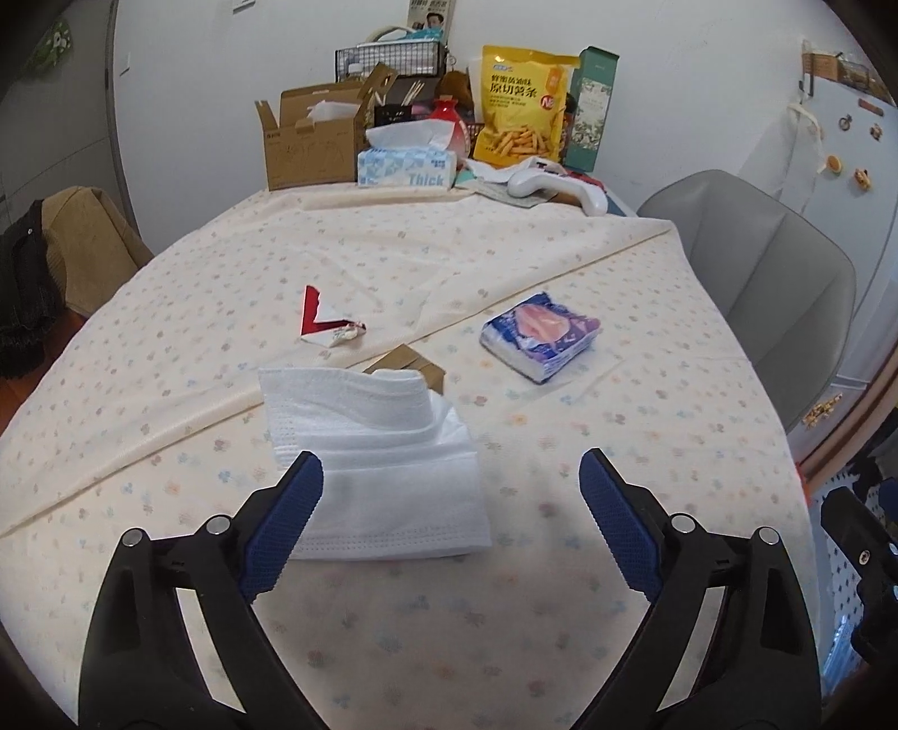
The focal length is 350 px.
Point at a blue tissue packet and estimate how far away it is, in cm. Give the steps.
Location: (537, 336)
Opposite edges: (507, 311), (574, 356)
Apparent size = sqrt((574 - 507)^2 + (356 - 311)^2) = 81 px
Real size: about 5.3 cm
Distance from the camera = focal length * real size / apparent size = 350 * 5.3 / 81 = 22.9 cm
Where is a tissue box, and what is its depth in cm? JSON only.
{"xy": [413, 165], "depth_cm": 42.9}
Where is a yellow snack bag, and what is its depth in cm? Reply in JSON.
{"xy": [525, 85], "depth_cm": 53.5}
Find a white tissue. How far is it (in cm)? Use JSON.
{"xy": [397, 455], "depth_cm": 15.1}
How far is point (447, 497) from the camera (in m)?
0.144
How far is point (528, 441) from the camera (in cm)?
17.9
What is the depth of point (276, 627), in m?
0.098
